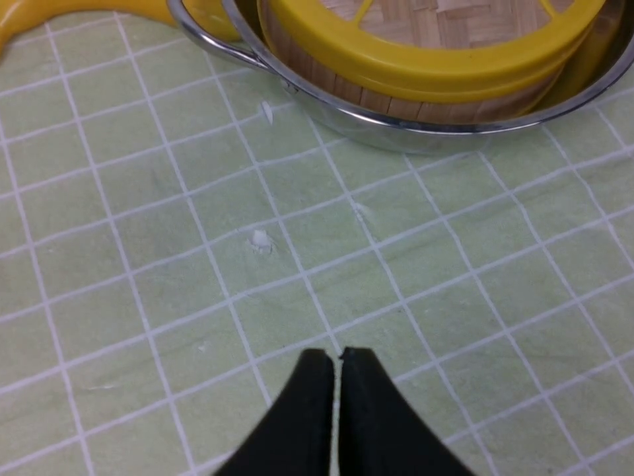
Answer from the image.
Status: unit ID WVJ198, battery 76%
Work out how far the spot at pixel (605, 351) is from the camera's viewpoint. Answer in a sentence. From the viewpoint of this photo, the spot at pixel (605, 351) is 13.1 in away.
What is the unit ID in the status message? WVJ198
What's the range from the camera to the spot at pixel (396, 102)? Answer in a sentence. The camera is separated from the spot at pixel (396, 102) by 13.0 in.
need distance the spot at pixel (605, 351) to the pot @ (408, 137)
Answer in a sentence. As the crow flies, the spot at pixel (605, 351) to the pot @ (408, 137) is 6.4 in.
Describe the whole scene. The camera looks down on a pale green surface marked with a grid of light lines and a few small whitish marks. At the top, partly cut off, is a shiny metal pot with a round yellow and tan item in it, and something yellow lies to its left. The dark tips of a gripper reach in from the bottom edge.
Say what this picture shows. A pale green surface with a grid of light lines, with part of a metal pot holding a yellow-rimmed, woven-looking round item at the top and dark gripper fingers at the bottom.
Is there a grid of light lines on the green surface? Yes, there is.
